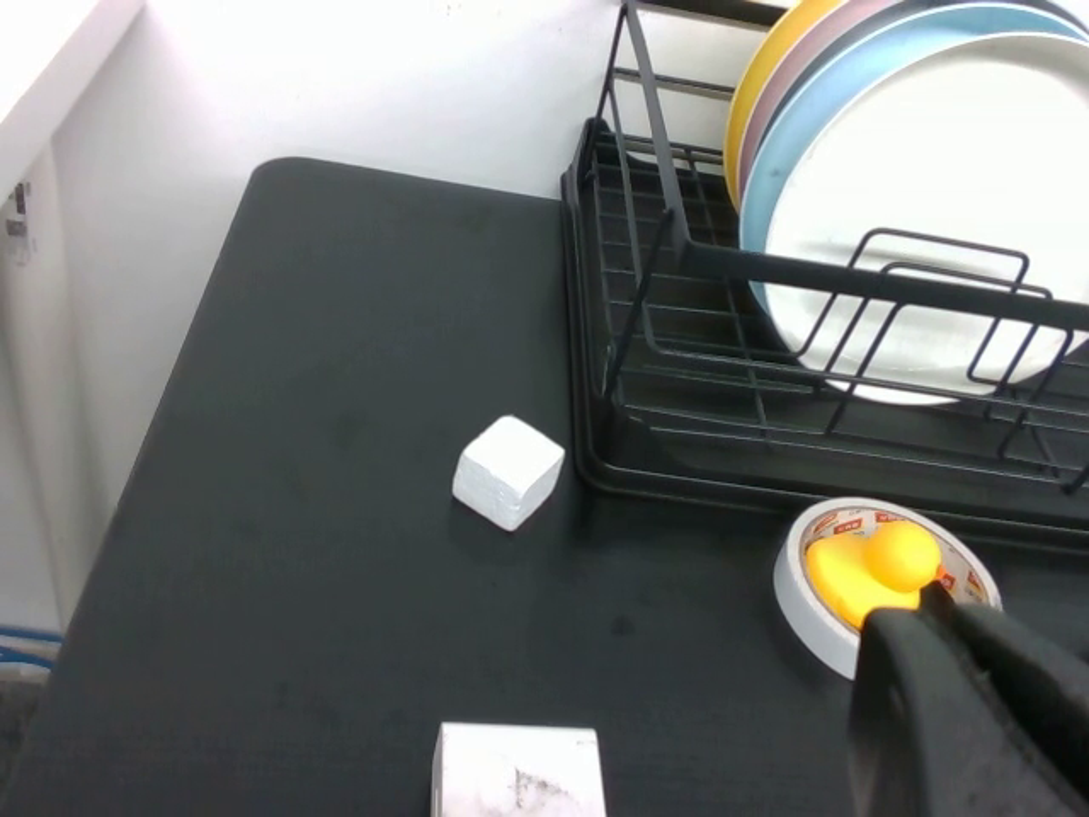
Please tell me the depth of the white block as seen from the camera. Tell me briefly. The white block sits about 44.7 centimeters away.
Guess how far the duck is from the lens. Tell me briefly. Roughly 44.4 centimeters from the viewpoint.
Give me the width of the white block, please. Tell me briefly. Around 4.4 centimeters, I'd say.
